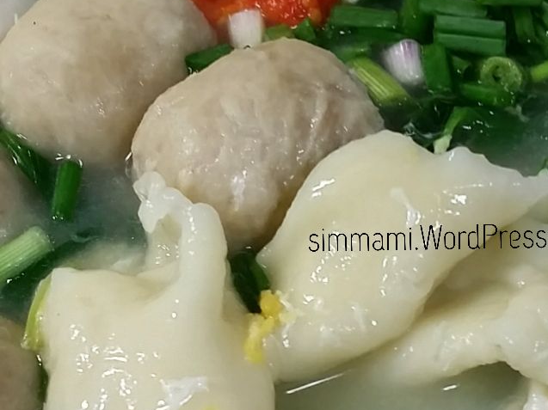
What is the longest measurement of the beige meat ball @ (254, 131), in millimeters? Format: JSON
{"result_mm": 41}

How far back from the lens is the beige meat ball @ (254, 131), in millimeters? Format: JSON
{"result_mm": 250}

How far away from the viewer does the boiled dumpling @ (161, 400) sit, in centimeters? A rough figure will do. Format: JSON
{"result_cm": 23}

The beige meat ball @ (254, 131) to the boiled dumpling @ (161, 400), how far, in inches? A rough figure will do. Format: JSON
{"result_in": 2}

